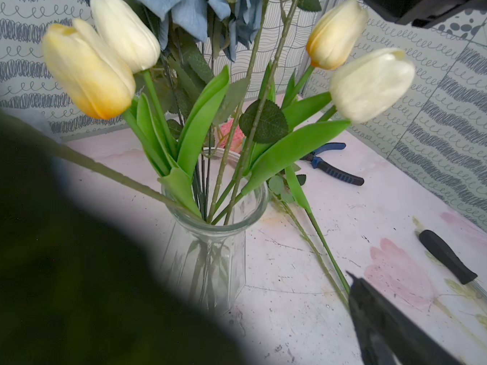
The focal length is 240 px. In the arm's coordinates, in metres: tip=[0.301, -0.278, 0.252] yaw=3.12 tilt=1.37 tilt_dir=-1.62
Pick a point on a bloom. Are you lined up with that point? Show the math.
Bloom: at (368, 84)
Going straight down, the gripper lands: below the image
Error right in the image ≈ 0.071 m
Error up in the image ≈ 0.087 m
Image right, in the arm's axes = (cos(yaw), sin(yaw)) = (cos(3.12), sin(3.12)) = (-1.000, 0.022)
Image up, in the arm's axes = (-sin(yaw), cos(yaw)) = (-0.022, -1.000)
Move = error right × image right + error up × image up = 0.071 × (-1.000, 0.022) + 0.087 × (-0.022, -1.000) = (-0.073, -0.085) m
New position = tip + move = (0.301, -0.278) + (-0.073, -0.085) = (0.228, -0.363) m
Length of the move = √((-0.073)² + (-0.085)²) = 0.112 m
Lined up (within 0.02 m)? 0.112 ≥ 0.02, so no
